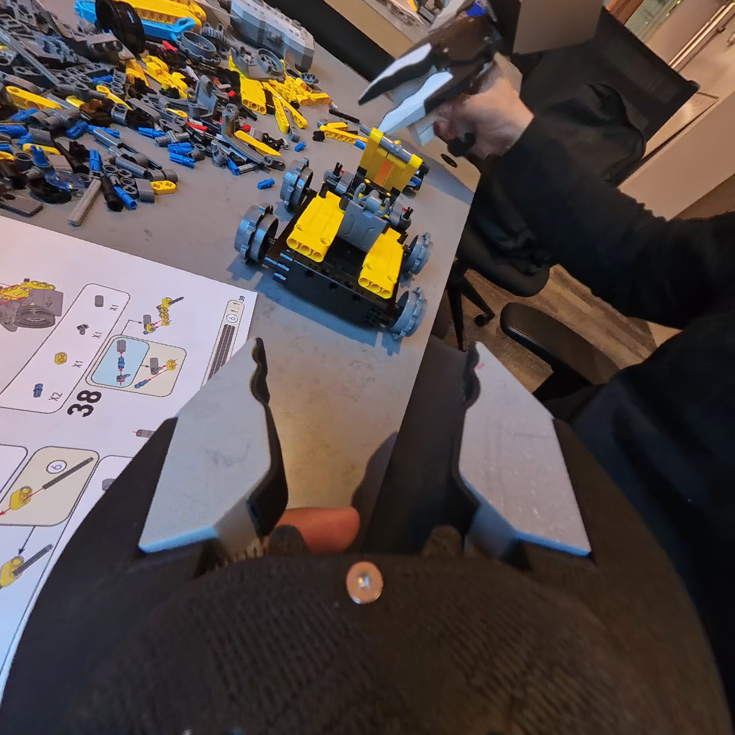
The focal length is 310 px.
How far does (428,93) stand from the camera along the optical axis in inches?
13.68

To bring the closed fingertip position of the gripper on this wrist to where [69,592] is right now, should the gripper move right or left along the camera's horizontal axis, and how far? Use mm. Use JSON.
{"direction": "left", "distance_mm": 50}

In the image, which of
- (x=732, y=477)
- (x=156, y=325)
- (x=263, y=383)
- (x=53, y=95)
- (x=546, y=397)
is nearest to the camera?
(x=263, y=383)

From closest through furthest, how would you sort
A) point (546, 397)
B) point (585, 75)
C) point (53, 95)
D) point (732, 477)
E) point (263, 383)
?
point (263, 383) < point (732, 477) < point (53, 95) < point (546, 397) < point (585, 75)

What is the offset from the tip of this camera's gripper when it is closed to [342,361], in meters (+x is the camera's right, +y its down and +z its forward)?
(-0.016, 0.011, 0.048)

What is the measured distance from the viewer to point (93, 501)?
0.345 feet

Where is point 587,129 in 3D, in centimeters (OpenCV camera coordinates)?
(62.3, -67.3, 87.4)

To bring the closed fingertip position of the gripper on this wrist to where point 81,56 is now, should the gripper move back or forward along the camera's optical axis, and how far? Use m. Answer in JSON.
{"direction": "forward", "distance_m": 0.075}

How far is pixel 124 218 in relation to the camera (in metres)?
0.182

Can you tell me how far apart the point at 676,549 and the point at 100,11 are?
0.569 m

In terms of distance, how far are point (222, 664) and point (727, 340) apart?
1.069 feet

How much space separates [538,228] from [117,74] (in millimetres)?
488

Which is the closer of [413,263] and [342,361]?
[342,361]

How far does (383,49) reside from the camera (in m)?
0.518

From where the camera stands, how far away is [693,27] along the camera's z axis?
462.4cm

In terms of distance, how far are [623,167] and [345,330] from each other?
42.37 inches

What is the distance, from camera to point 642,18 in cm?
484.6

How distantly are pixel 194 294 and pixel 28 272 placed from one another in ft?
0.220

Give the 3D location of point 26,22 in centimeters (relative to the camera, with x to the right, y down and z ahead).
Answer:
(-24.5, -24.9, 22.2)

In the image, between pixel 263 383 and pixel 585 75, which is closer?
pixel 263 383

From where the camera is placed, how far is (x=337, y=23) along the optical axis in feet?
1.749

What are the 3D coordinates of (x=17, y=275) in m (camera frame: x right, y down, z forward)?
(-0.160, -0.042, 0.140)

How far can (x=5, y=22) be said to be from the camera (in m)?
0.207

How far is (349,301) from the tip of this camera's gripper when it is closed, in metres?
0.056

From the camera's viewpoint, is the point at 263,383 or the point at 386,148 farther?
the point at 386,148

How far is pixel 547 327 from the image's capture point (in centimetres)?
45.0

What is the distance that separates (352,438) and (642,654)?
138 millimetres
